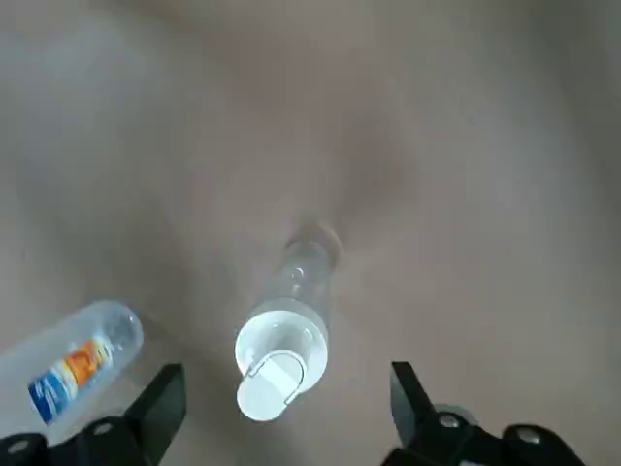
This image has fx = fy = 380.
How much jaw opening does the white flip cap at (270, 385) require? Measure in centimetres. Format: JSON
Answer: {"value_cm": 2.9}
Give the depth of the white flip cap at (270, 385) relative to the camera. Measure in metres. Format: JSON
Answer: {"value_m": 0.209}
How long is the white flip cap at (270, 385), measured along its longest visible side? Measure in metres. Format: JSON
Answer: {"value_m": 0.045}
